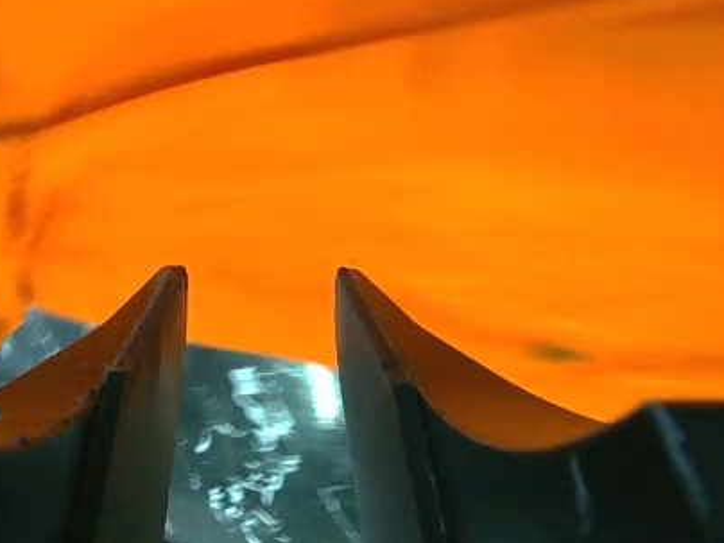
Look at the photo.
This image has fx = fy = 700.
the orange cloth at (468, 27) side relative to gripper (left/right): right
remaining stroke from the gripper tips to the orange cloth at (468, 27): 5.8 cm
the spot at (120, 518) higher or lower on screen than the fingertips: lower
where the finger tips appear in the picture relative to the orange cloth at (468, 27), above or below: below
